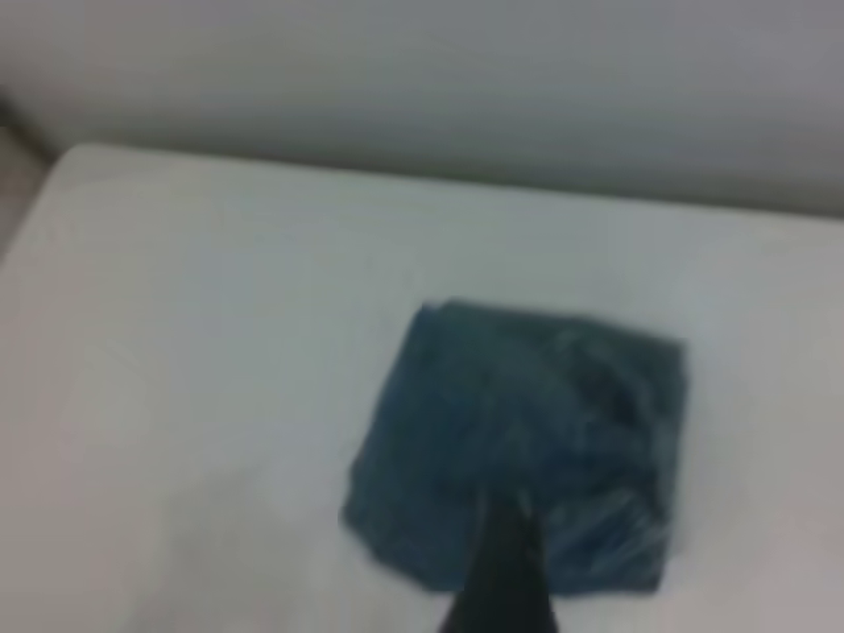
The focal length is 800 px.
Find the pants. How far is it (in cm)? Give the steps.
Pixel: (528, 437)
Edges: (367, 434), (677, 477)
Size in the image = √((677 - 367)² + (477 - 434)²) = 313 px
True size ≈ 25.4 cm
Depth = focal length · true size / size in the image = 800 · 25.4 / 313 = 64.9 cm
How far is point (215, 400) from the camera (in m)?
0.795
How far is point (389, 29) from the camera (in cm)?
73.7
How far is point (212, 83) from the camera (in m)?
0.870
